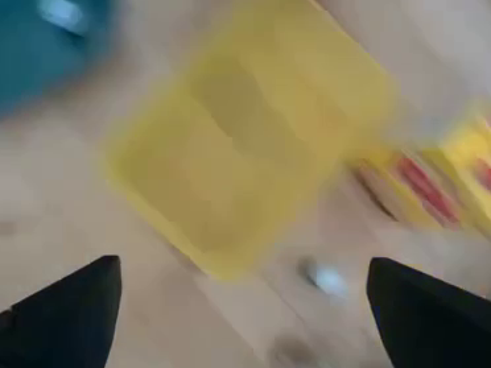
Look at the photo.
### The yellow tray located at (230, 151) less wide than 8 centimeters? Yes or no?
No

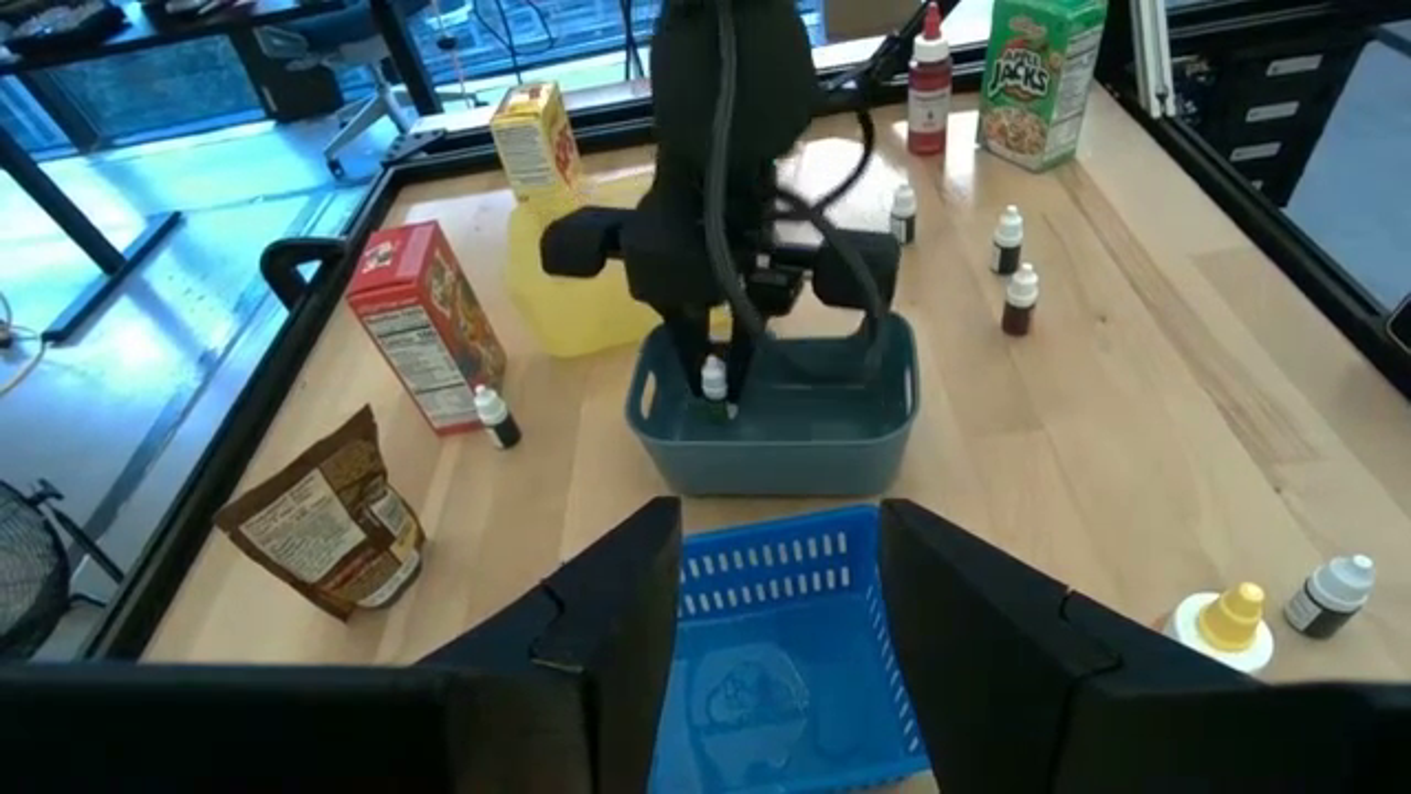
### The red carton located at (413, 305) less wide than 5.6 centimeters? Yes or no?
No

